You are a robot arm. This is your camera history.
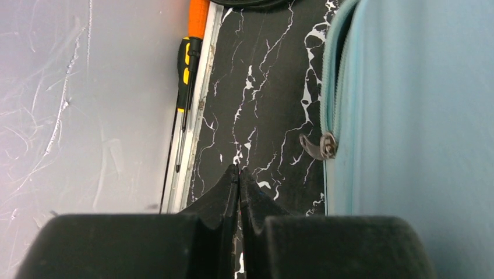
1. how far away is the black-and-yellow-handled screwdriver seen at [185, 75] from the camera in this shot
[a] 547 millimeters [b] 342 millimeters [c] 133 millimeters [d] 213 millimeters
b
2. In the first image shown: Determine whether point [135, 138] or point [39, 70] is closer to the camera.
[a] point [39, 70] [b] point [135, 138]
a
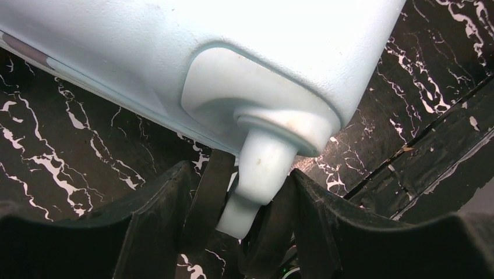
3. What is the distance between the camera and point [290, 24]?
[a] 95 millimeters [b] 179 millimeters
a
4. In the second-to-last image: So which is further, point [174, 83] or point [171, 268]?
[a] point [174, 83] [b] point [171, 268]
a
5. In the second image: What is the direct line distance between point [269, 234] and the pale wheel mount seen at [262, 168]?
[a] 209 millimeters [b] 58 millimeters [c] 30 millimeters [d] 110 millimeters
c
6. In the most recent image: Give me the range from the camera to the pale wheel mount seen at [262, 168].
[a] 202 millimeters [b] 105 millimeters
b
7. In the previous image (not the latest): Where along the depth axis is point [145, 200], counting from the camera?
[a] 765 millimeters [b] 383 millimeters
b
